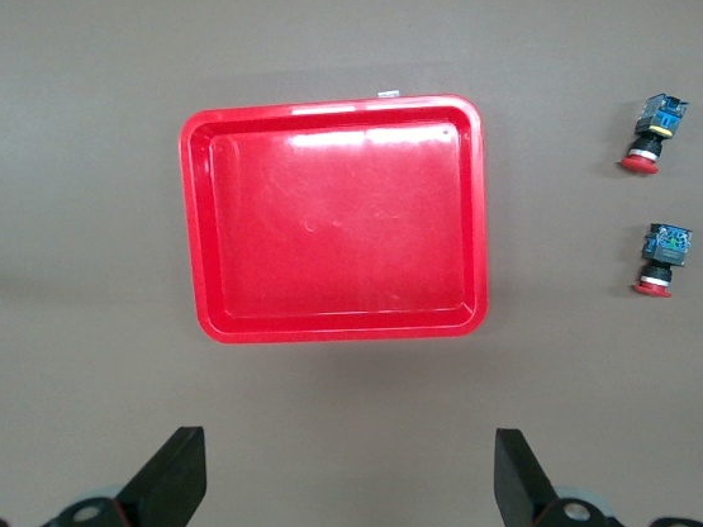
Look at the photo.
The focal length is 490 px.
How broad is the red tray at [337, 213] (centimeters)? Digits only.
33.0

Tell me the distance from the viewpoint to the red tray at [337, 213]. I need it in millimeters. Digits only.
565

